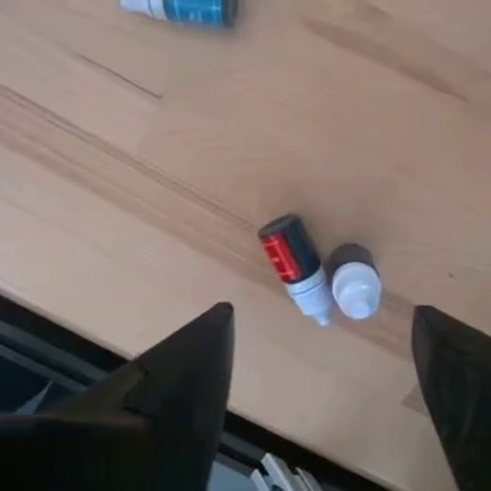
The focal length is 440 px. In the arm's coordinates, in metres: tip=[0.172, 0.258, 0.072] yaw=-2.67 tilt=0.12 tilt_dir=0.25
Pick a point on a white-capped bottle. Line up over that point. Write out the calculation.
White-capped bottle: pixel (355, 284)
Going straight down, the gripper lands at: (335, 223)
Offset right in the picture ≈ 0.008 m
Offset up in the picture ≈ -0.014 m
Picture right, in the arm's axes = (cos(yaw), sin(yaw)) = (cos(-2.67), sin(-2.67)) = (-0.891, -0.454)
Picture up, in the arm's axes = (-sin(yaw), cos(yaw)) = (0.454, -0.891)
Move = offset right × picture right + offset up × picture up = 0.008 × (-0.891, -0.454) + (-0.014) × (0.454, -0.891) = (-0.013, 0.009) m
New position = tip + move = (0.172, 0.258) + (-0.013, 0.009) = (0.159, 0.267) m
Length of the move = √((-0.013)² + 0.009²) = 0.016 m
Lined up before the move (within 0.02 m)? 0.016 < 0.02, so yes
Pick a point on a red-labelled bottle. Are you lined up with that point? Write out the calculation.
Red-labelled bottle: pixel (292, 263)
Going straight down, the gripper lands at: (335, 223)
Offset right in the picture ≈ -0.016 m
Offset up in the picture ≈ -0.012 m
Picture right, in the arm's axes = (cos(yaw), sin(yaw)) = (cos(-2.67), sin(-2.67)) = (-0.891, -0.454)
Picture up, in the arm's axes = (-sin(yaw), cos(yaw)) = (0.454, -0.891)
Move = offset right × picture right + offset up × picture up = -0.016 × (-0.891, -0.454) + (-0.012) × (0.454, -0.891) = (0.009, 0.018) m
New position = tip + move = (0.172, 0.258) + (0.009, 0.018) = (0.181, 0.276) m
Length of the move = √(0.009² + 0.018²) = 0.02012 m
Lined up (within 0.02 m)? 0.02012 ≥ 0.02, so no
